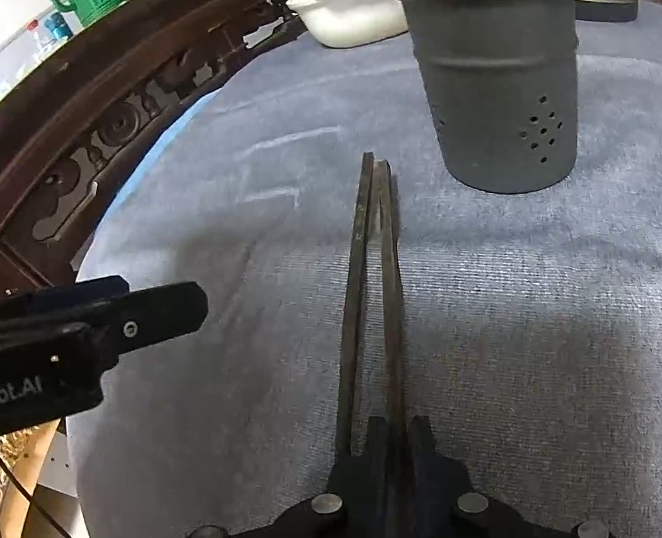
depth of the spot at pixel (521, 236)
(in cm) About 15.6 cm
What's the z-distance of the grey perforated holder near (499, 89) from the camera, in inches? About 5.3 in
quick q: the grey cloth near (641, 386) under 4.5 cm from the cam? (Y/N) N
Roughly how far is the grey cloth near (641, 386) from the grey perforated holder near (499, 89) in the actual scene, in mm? About 126 mm
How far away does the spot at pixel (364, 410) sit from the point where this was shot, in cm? About 13.5 cm
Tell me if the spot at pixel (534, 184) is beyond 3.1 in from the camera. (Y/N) Y
